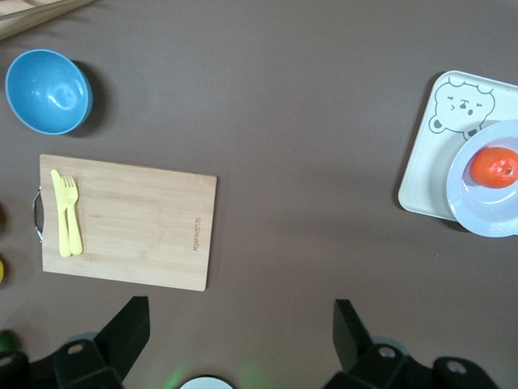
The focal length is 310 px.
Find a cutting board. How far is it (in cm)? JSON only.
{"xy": [144, 218], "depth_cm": 60.7}
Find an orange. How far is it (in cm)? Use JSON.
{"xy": [495, 164], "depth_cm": 55.1}
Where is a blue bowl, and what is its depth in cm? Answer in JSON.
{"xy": [47, 89], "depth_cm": 54.6}
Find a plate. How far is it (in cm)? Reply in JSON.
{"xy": [486, 211], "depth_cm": 61.9}
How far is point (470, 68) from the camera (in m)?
0.569
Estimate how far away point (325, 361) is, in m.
0.700
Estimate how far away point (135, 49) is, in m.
0.552
